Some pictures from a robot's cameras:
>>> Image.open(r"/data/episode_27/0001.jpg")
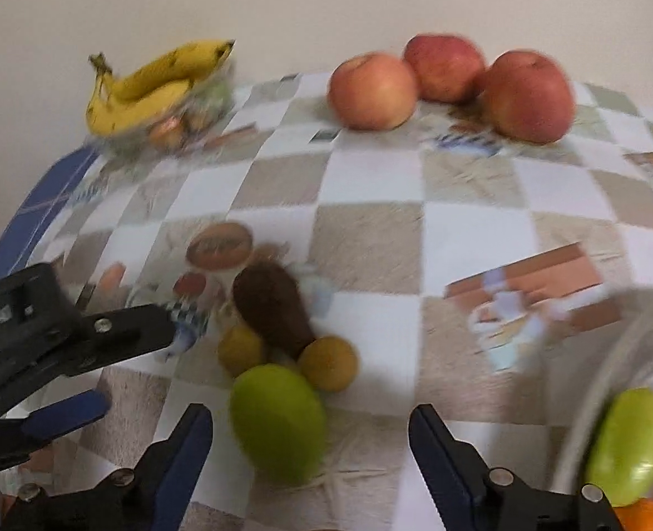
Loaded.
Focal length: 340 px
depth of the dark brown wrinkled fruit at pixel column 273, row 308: 0.157 m
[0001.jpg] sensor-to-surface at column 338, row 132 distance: 0.274 m
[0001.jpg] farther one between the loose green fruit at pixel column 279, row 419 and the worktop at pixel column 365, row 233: the worktop
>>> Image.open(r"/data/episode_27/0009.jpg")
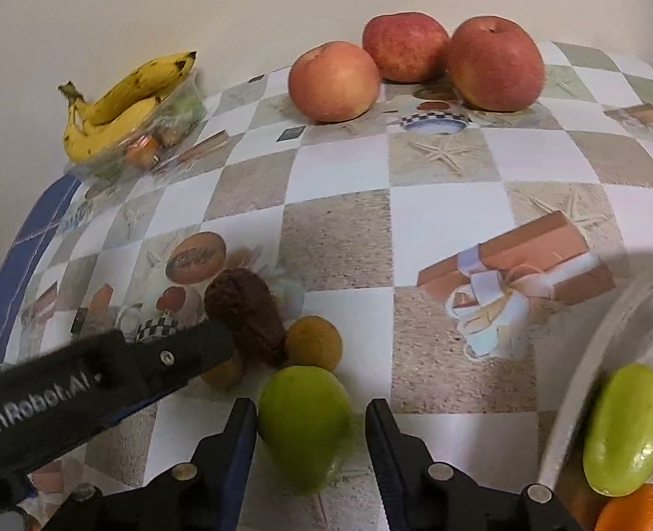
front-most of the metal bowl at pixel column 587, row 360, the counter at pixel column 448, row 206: the metal bowl
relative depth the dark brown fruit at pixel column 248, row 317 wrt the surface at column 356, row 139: -0.079 m
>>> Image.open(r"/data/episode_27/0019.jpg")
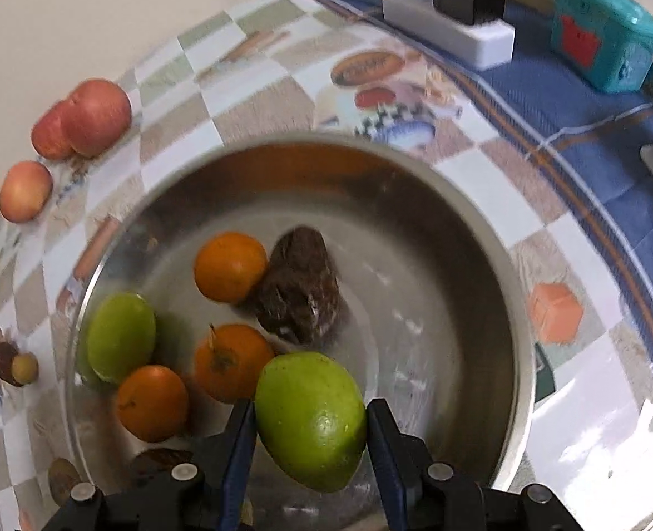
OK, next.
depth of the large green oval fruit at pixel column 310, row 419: 0.095 m
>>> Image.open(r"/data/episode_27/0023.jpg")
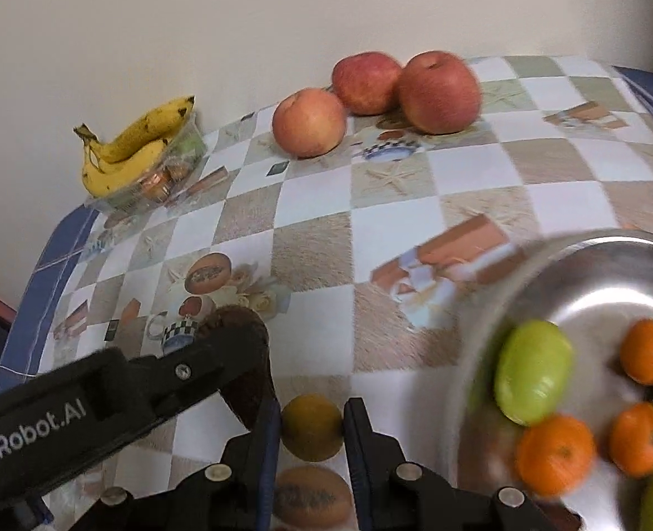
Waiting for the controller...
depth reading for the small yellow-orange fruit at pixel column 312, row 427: 0.108 m
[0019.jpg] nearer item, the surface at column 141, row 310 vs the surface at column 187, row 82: the surface at column 141, row 310
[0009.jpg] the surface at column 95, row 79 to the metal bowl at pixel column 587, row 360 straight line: 0.581 m
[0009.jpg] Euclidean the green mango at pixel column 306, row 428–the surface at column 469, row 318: 0.090 m
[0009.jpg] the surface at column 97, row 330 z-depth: 0.222 m
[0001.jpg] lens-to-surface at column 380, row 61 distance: 0.227 m
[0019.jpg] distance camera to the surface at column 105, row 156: 0.270 m
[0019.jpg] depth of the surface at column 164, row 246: 0.189 m
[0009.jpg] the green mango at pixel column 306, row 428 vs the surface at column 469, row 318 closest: the green mango at pixel column 306, row 428
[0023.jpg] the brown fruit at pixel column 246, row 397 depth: 0.124 m
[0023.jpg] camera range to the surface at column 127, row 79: 0.387 m
